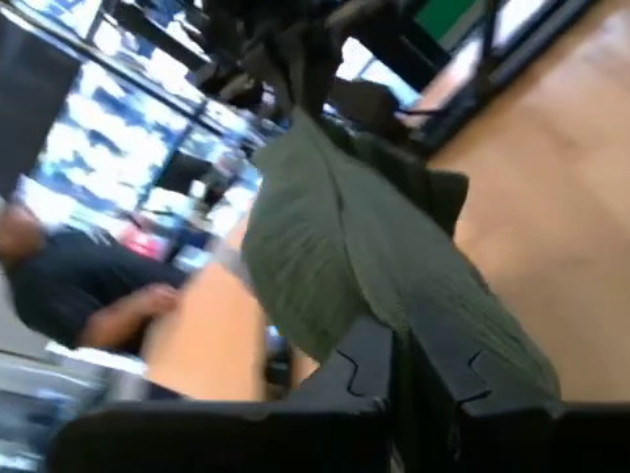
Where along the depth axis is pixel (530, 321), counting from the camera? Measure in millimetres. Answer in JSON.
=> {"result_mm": 414}
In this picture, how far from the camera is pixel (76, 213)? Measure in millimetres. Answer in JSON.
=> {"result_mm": 3610}
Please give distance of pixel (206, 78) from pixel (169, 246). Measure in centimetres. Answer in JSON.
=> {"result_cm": 222.0}
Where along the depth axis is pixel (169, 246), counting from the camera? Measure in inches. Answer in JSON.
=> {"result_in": 97.1}
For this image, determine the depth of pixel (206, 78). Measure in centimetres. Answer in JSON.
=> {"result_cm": 37.2}
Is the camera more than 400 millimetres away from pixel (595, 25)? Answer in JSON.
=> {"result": true}
